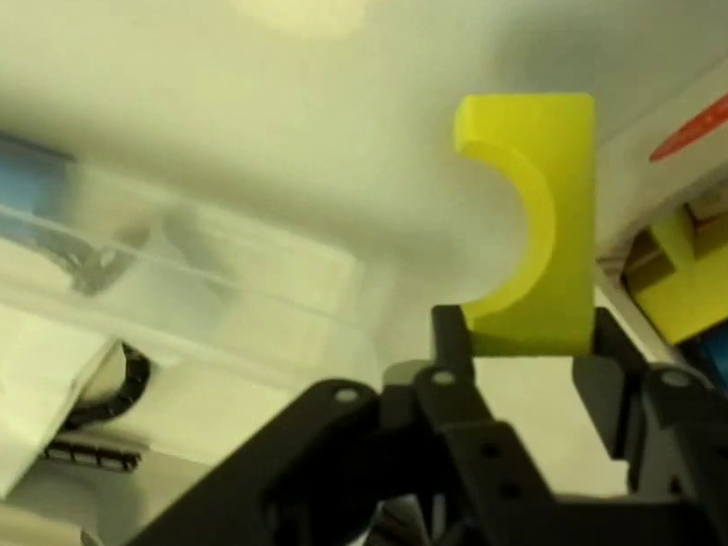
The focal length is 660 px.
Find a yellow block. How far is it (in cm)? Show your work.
Pixel: (568, 227)
Edge pixels: (523, 94), (527, 356)
Span in pixels = sqrt((527 - 523)^2 + (356 - 94)^2) = 262 px
Real span: about 6.2 cm
Depth = focal length * real span / span in pixels = 660 * 6.2 / 262 = 15.6 cm
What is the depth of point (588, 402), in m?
0.159
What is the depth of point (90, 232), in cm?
28.9
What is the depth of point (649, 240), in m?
0.240
